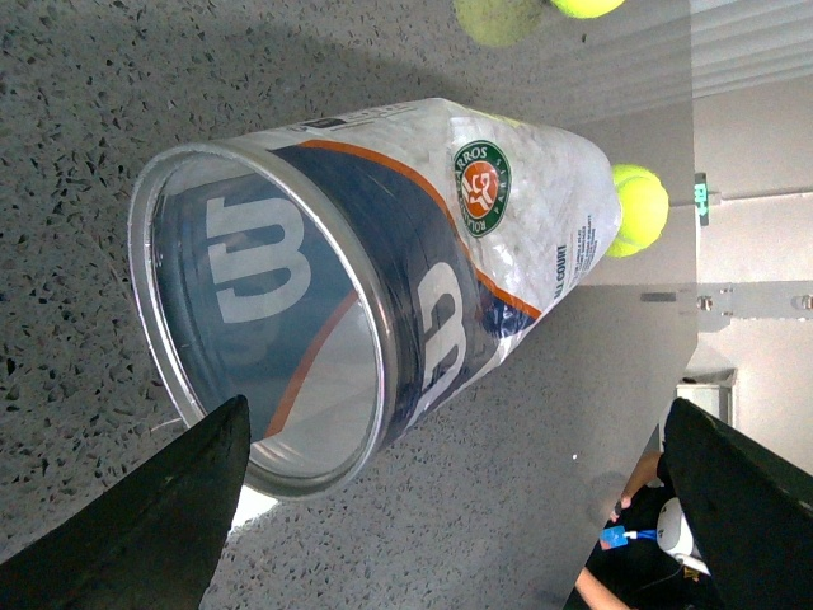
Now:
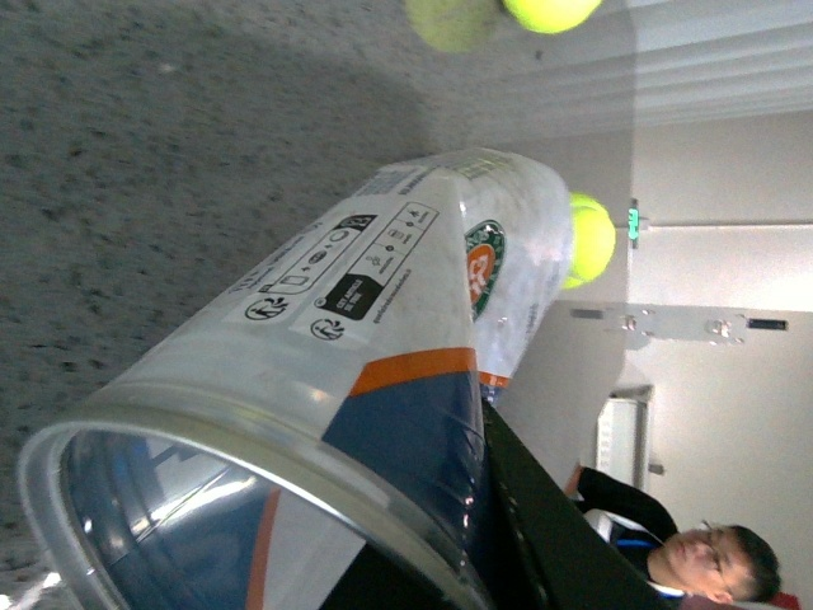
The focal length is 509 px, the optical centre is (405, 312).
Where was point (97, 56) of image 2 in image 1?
[246, 86]
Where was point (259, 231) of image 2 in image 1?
hidden
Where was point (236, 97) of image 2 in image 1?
[335, 105]
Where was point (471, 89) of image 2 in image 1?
[521, 78]
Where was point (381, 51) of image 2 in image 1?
[441, 55]
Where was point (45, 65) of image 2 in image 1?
[217, 97]
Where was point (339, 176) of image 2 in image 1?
hidden
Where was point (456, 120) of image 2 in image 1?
[509, 107]
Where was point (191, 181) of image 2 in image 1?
hidden
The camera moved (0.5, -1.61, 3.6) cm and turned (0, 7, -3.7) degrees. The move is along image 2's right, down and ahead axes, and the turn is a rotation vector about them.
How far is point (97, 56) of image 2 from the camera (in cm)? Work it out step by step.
Match in image 1: (246, 86)
Lens distortion: small
Corrected for the turn = (246, 86) rotated by (0, -7, 3.7) degrees = (191, 63)
Parallax in x = 191 - 97 = 94 px
Pixels from centre = 191 - 405 = -214 px
Depth = (focal length * move right - pixels from centre * move ahead) / parallax = (509 * 0.5 - (-214) * 3.6) / 94 = (254.5 - (-770.4)) / 94 = 1024.9 / 94 = 10.9 cm
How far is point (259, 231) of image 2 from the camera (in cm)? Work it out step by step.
Match in image 1: hidden, so can't triangulate
Depth by eye ~ 15.3 cm
